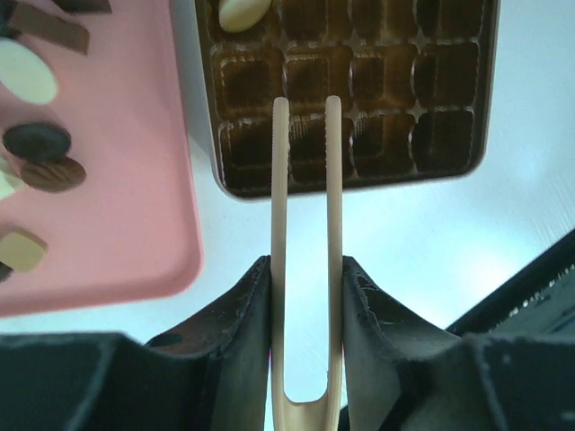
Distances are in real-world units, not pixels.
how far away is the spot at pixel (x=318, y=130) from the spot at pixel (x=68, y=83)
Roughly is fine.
6 in
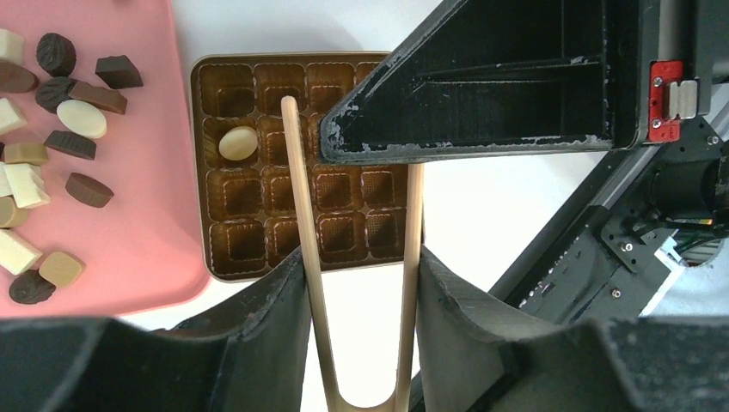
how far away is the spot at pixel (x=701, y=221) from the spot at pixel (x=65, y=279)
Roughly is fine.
24 in
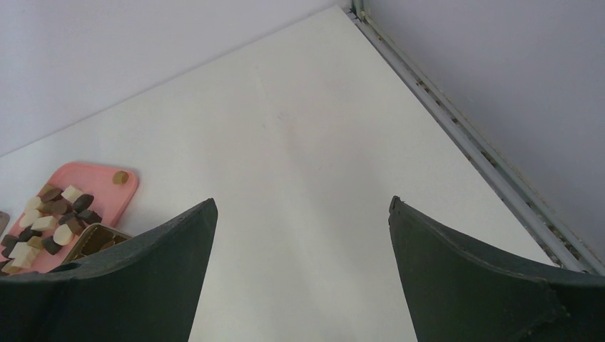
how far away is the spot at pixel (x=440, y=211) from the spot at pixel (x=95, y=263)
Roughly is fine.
15 in
